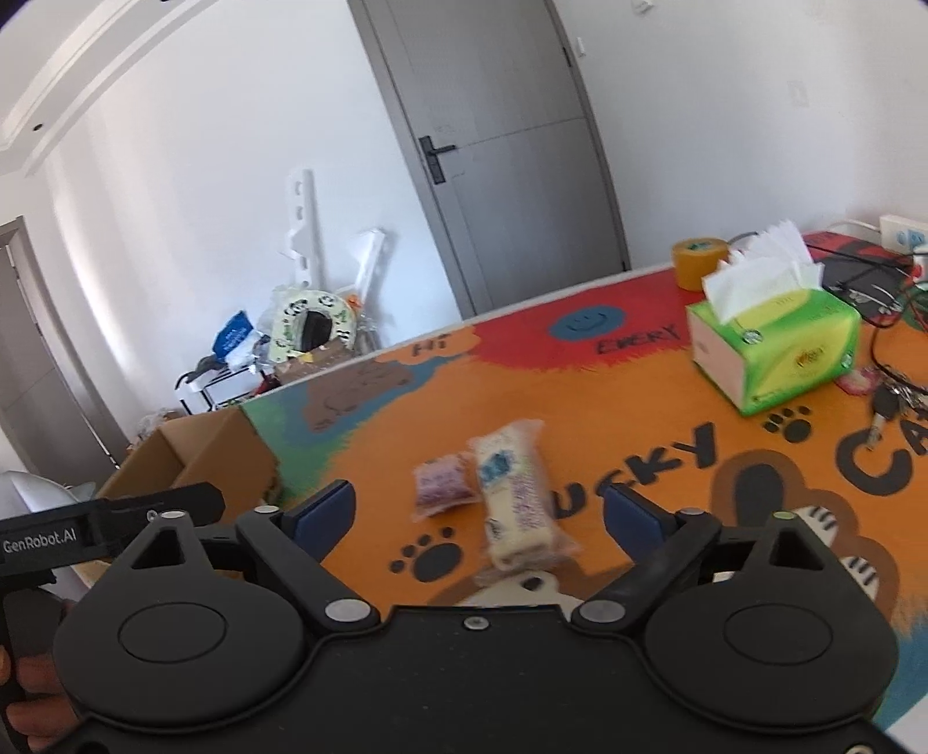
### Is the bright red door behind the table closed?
The door is grey, not red; it is closed.

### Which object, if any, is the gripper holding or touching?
Nothing at all.

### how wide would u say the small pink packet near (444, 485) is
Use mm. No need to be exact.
approx. 41 mm

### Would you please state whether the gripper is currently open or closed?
The gripper is open.

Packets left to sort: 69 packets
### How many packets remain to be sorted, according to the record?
There are 69 packets left to sort.

